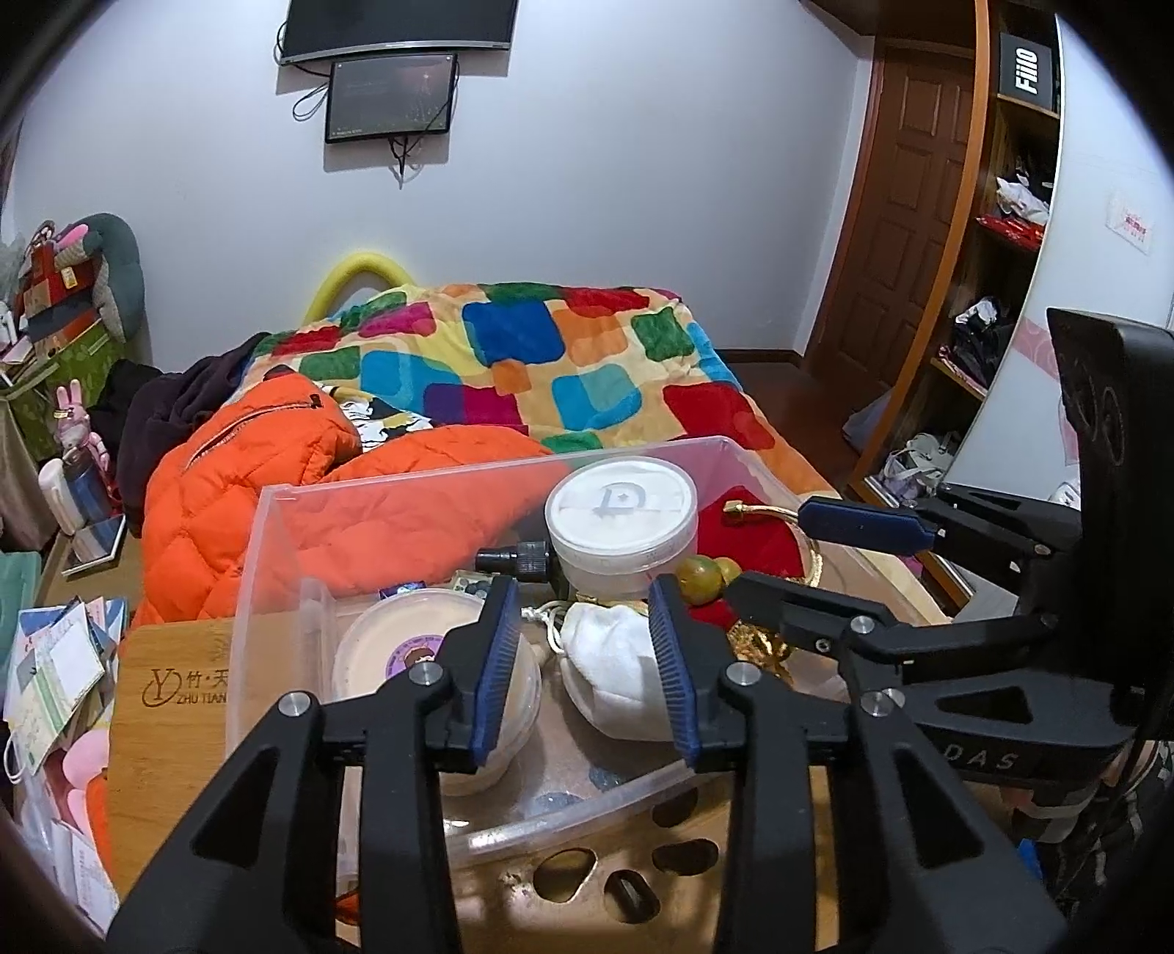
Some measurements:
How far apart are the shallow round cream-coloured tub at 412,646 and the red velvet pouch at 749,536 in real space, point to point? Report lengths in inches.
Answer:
approx. 6 in
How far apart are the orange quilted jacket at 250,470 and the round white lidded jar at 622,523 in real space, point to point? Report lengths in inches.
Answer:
approx. 11 in
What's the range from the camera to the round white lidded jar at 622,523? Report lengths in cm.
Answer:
approx. 18 cm
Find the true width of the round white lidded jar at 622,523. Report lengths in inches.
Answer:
approx. 2 in
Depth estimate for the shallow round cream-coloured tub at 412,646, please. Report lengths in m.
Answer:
approx. 0.13 m
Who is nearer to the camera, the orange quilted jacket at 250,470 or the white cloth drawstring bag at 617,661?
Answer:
the white cloth drawstring bag
